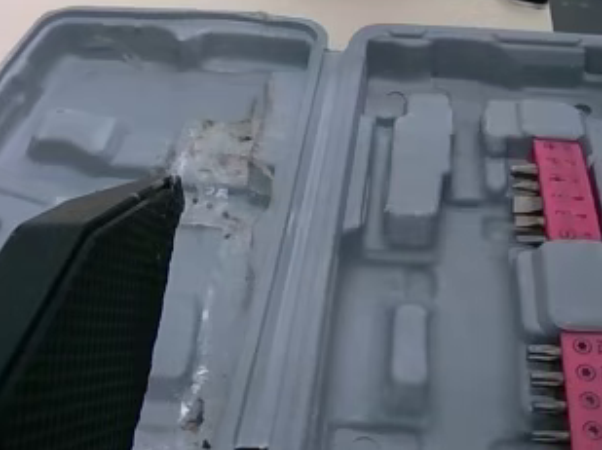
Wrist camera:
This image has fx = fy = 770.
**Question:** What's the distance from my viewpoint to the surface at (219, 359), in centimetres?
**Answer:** 21.4 cm.

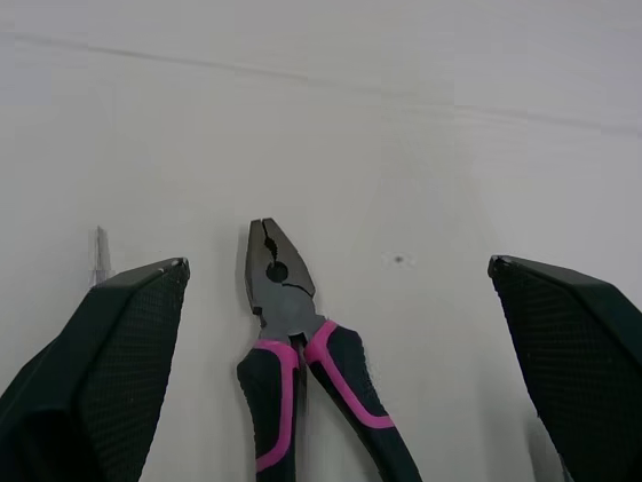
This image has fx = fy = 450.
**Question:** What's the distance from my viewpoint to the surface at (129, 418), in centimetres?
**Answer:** 6.9 cm.

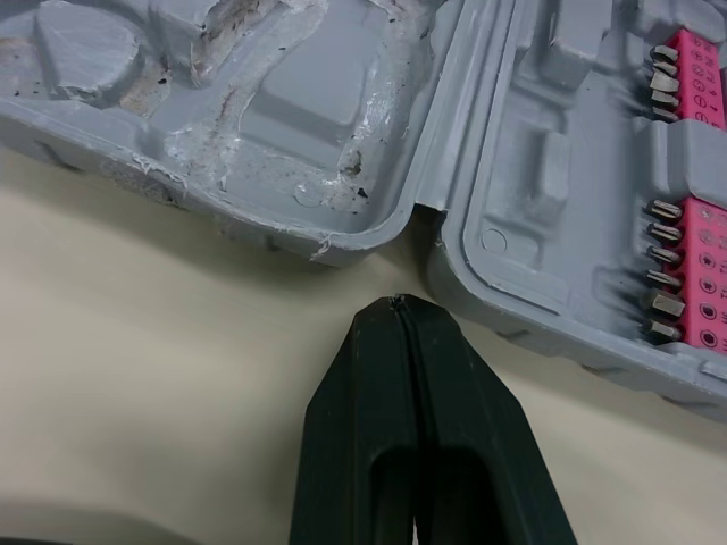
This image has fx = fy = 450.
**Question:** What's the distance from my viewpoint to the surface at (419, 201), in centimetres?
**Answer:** 9.9 cm.

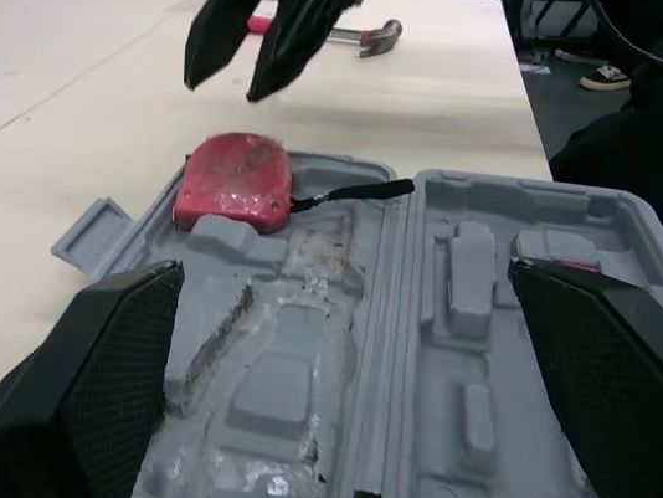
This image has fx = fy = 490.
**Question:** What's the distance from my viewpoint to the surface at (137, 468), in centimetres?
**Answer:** 7.7 cm.

